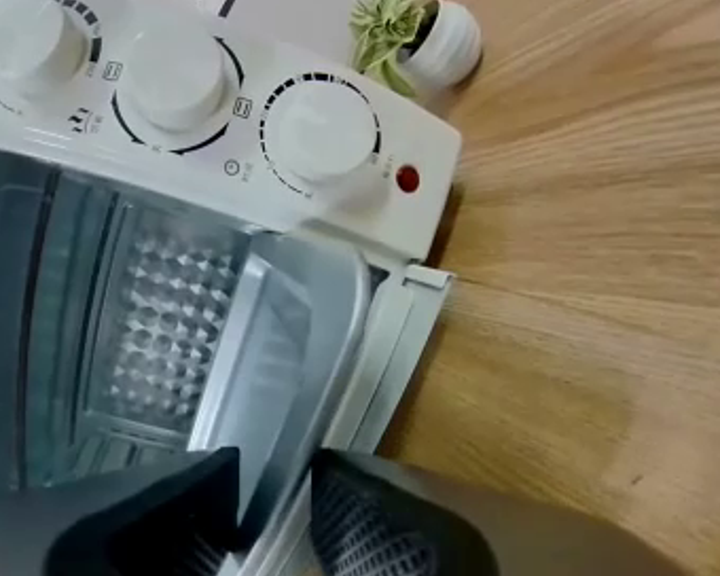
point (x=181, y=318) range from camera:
34.4 centimetres.
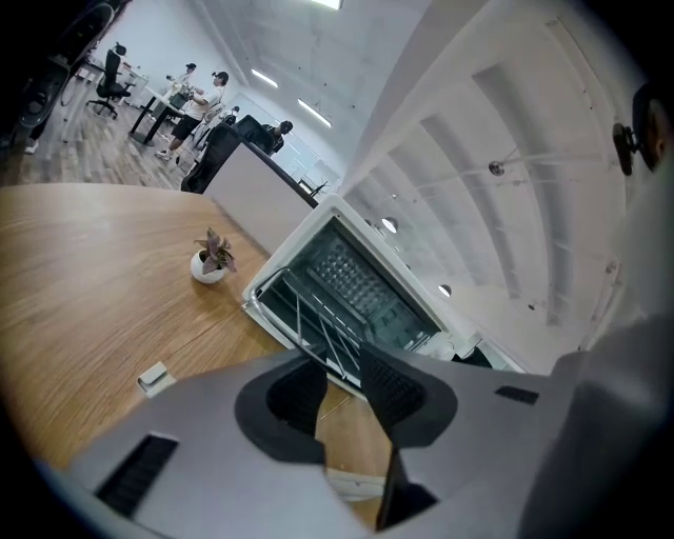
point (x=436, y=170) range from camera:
287.2 centimetres.
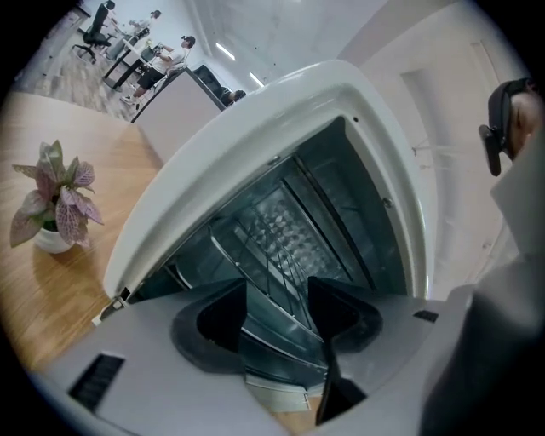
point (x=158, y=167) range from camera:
27.3 centimetres.
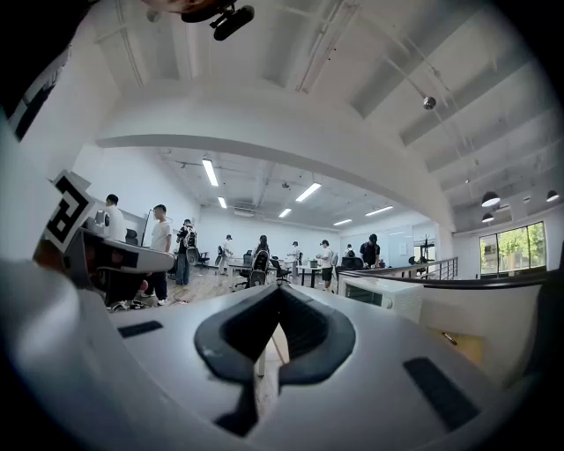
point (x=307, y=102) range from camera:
152.0 centimetres.
